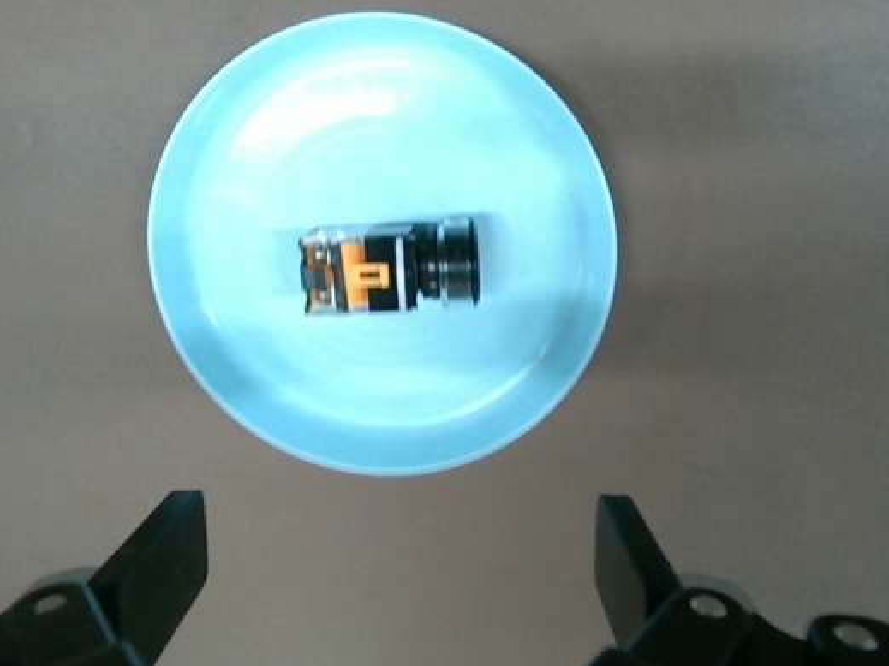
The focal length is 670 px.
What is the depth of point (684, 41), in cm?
25.1
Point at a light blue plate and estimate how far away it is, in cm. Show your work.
Location: (358, 117)
Endpoints: (172, 138), (593, 349)
Size in the image = √((593 − 172)² + (349 − 138)²) = 471 px
Real size ≈ 18.4 cm
Depth = focal length × real size / size in the image = 670 × 18.4 / 471 = 26.2 cm
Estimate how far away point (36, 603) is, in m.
0.103
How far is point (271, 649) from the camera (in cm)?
33.4
